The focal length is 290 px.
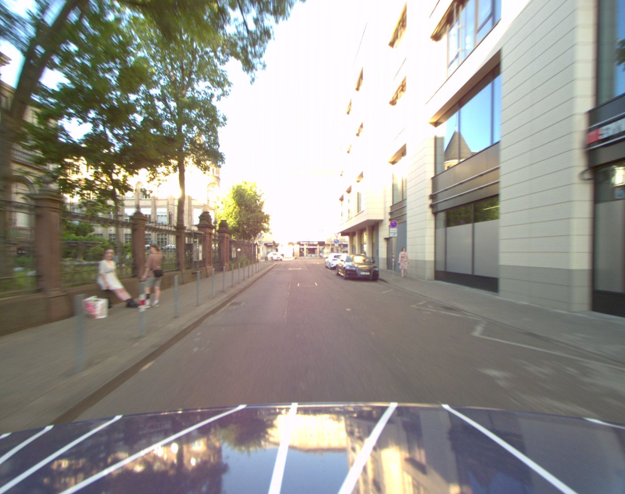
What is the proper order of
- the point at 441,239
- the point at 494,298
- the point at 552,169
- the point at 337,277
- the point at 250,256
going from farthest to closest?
the point at 250,256, the point at 337,277, the point at 441,239, the point at 494,298, the point at 552,169

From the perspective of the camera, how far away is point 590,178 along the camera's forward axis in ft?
25.1

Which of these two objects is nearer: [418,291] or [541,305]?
[541,305]

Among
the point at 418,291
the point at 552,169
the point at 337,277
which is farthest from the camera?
the point at 337,277

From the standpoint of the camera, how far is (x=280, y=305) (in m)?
9.18

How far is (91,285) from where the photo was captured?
7.14m

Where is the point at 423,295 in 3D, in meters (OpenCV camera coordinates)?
(4.31, 1.91, 11.81)

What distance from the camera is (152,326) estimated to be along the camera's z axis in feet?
19.9

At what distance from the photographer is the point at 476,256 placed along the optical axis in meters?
12.2

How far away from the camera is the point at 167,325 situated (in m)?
6.25

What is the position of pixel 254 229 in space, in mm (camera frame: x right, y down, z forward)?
(-6304, -1822, 31112)

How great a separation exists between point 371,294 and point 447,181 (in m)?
6.83

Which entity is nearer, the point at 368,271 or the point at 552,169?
the point at 552,169

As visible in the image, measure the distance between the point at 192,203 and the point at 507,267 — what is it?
5997cm

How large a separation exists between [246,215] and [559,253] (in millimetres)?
25671

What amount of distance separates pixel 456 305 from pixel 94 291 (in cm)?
1034

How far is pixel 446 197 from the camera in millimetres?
14260

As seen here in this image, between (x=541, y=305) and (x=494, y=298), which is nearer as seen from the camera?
(x=541, y=305)

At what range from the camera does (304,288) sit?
1339 cm

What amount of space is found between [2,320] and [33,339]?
1.89 feet

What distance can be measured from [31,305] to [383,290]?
11.5 m

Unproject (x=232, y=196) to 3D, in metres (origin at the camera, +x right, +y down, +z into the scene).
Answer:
(-8.55, -5.26, 30.48)

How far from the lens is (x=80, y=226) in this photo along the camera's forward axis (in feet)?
21.1
